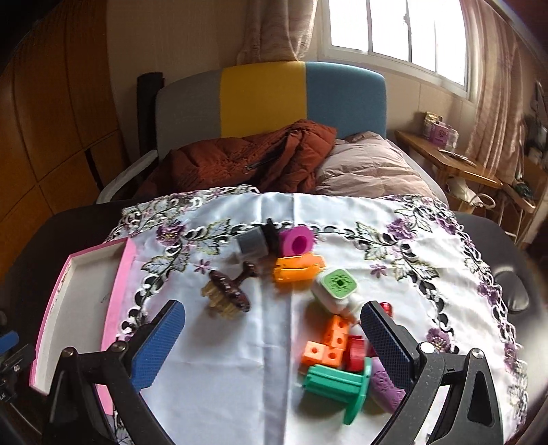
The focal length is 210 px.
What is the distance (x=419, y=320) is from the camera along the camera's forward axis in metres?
0.21

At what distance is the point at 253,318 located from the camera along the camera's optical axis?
236 millimetres

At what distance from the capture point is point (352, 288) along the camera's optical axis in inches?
8.80

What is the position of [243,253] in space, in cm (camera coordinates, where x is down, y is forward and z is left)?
(4.2, 28.5, 4.2)

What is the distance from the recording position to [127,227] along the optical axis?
1.283 feet

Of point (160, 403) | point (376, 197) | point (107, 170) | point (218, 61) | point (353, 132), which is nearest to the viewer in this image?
point (160, 403)

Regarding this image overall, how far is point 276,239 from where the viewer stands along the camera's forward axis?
0.28 metres

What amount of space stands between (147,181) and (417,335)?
3.327ft

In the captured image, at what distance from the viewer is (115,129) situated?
42.02 inches

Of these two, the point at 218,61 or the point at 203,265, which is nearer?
the point at 203,265

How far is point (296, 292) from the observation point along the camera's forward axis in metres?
0.27

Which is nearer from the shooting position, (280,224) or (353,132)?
(280,224)

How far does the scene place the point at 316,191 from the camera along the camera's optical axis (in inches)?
23.98

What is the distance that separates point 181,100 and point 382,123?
94.5cm

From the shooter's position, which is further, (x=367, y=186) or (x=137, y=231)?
(x=367, y=186)

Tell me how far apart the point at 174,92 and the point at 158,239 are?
34.65 inches

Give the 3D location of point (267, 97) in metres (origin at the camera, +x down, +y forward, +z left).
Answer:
(-0.541, 0.800, 0.025)

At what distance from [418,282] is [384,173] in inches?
14.54

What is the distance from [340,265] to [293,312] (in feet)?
0.35

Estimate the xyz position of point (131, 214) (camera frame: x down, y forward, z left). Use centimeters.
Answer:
(-2.6, 40.6, 32.8)

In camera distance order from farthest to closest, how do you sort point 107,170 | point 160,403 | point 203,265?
point 107,170 > point 203,265 > point 160,403

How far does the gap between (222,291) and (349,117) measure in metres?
0.89

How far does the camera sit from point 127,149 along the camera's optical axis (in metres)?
1.21
